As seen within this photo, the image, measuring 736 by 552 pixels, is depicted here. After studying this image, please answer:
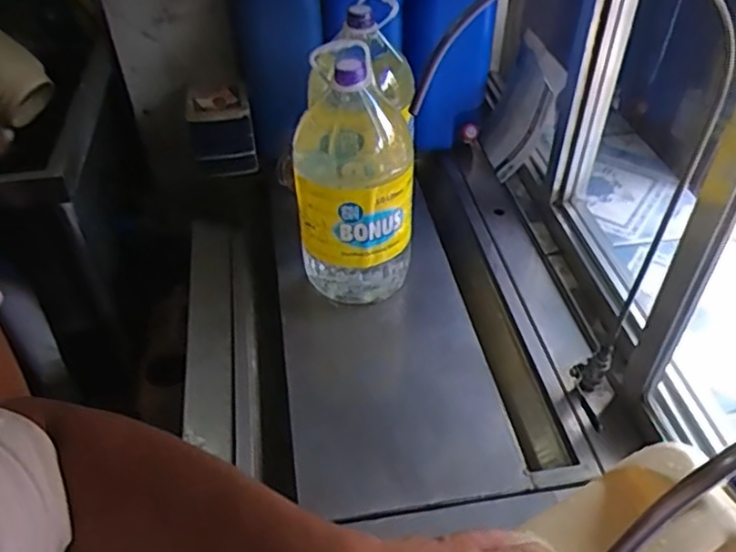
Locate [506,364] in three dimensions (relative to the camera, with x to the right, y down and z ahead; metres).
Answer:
(0.249, 0.160, 1.153)

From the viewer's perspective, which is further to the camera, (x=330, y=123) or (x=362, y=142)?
(x=362, y=142)

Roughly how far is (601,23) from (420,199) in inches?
17.54

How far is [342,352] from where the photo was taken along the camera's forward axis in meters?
1.15

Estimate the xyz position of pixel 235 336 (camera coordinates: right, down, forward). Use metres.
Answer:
(-0.249, 0.114, 1.201)

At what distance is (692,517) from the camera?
1.456 feet

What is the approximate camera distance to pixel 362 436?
1042 millimetres

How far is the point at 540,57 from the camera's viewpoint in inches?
59.66

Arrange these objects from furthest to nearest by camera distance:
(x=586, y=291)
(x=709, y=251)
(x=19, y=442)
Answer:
(x=586, y=291), (x=709, y=251), (x=19, y=442)

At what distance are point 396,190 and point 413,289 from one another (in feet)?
0.83

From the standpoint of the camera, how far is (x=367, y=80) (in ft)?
3.23

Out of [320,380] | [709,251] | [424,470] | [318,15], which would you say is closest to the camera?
[709,251]

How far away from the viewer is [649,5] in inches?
59.06

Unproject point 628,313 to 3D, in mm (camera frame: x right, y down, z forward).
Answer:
(387, 56, 951)

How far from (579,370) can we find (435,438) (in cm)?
26.1

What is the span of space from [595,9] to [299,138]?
21.74 inches

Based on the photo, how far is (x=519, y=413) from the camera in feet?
3.57

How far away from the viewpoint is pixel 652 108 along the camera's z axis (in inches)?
65.36

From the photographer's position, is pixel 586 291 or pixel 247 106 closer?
pixel 586 291

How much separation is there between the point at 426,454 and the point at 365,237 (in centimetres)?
36.8

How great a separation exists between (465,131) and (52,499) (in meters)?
1.42

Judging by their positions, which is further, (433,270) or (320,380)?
(433,270)

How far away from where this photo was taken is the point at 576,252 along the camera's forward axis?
4.362 feet
